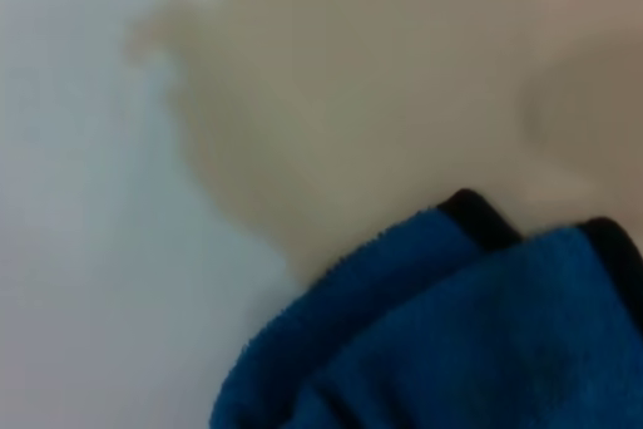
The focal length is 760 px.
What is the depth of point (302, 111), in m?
0.18
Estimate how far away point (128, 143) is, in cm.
19.0
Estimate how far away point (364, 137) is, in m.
0.18
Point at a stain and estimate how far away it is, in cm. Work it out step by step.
Location: (347, 20)
Edge pixels: (144, 20), (532, 65)
Span in pixels = √((532 - 144)² + (65 - 20)²) = 391 px
Physical span ≈ 9.5 cm
Distance = focal length · physical span / span in pixels = 760 · 9.5 / 391 = 18.5 cm
